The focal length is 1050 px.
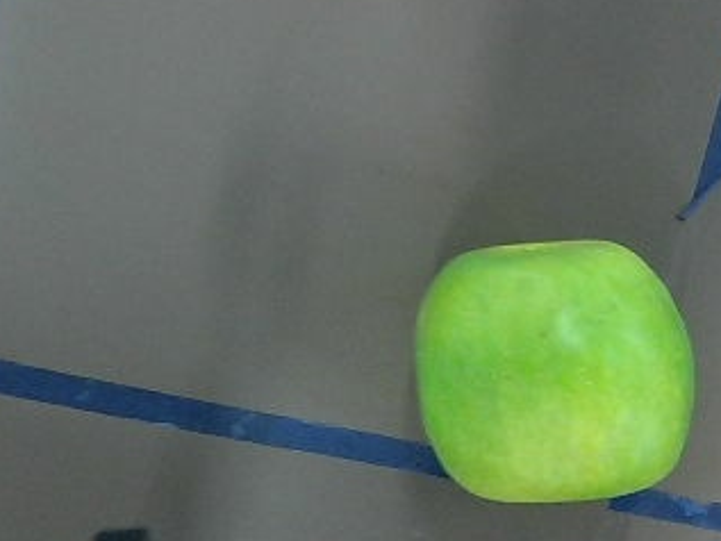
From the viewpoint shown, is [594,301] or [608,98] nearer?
[594,301]

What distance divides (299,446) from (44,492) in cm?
7.8

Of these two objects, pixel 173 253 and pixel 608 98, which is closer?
pixel 173 253

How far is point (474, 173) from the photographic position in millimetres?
342

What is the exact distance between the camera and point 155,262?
1.067 ft

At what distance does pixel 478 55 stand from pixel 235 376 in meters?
0.128

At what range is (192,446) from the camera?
1.108ft

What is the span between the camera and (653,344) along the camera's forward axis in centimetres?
29.9

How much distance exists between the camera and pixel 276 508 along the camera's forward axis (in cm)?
34.7

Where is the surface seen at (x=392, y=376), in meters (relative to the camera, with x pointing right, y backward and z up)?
(0.010, -0.348, -0.034)

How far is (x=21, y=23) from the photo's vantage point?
1.000 feet

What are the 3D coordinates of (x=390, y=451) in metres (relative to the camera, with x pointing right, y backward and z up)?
(0.010, -0.352, -0.059)

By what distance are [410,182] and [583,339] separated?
0.078 metres

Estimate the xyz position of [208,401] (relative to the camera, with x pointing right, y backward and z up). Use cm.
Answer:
(-4.8, -33.6, -4.0)

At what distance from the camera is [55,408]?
1.072 ft

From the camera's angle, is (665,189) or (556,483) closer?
(556,483)

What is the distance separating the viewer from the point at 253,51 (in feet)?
1.050

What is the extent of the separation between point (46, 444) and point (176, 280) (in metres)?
0.062

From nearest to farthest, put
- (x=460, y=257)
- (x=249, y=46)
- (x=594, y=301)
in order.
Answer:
(x=594, y=301) → (x=249, y=46) → (x=460, y=257)

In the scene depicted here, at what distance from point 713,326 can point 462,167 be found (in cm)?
10.9

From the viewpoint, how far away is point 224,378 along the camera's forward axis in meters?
0.336

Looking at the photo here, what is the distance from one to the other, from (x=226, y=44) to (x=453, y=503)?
0.552 feet

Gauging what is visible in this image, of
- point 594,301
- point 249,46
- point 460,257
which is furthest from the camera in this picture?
point 460,257
